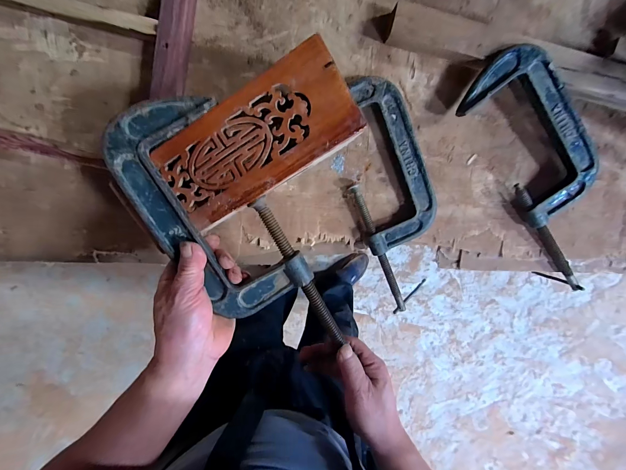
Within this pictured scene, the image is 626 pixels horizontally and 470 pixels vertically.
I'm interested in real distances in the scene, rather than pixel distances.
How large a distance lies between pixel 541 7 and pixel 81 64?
642mm

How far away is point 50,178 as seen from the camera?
417mm

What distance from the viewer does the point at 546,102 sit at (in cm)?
37.9

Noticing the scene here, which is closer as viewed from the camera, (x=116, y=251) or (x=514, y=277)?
(x=116, y=251)

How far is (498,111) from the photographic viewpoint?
1.355 ft

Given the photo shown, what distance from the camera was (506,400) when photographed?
1.396 meters

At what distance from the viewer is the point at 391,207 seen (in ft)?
1.438

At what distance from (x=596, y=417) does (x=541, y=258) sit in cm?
174.8

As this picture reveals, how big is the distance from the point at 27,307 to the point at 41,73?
4.146 feet

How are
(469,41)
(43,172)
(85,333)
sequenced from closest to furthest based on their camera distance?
(469,41) < (43,172) < (85,333)

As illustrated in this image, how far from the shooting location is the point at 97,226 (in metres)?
0.433

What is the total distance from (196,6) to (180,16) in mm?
41

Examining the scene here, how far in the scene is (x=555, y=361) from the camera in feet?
4.526

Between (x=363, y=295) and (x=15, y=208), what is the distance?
111.2 cm

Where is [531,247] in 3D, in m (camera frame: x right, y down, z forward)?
(0.353, 0.021, 0.458)

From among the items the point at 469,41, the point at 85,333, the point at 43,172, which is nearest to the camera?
the point at 469,41

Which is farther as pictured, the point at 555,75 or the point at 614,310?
the point at 614,310

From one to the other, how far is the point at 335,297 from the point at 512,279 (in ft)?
2.845

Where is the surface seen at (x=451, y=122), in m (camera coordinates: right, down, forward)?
(0.203, -0.164, 0.415)

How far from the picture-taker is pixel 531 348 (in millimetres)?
1365

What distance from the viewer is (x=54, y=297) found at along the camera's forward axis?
3.902ft

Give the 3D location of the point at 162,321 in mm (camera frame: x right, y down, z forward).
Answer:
(-143, 82, 268)

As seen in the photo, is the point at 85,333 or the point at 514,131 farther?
the point at 85,333
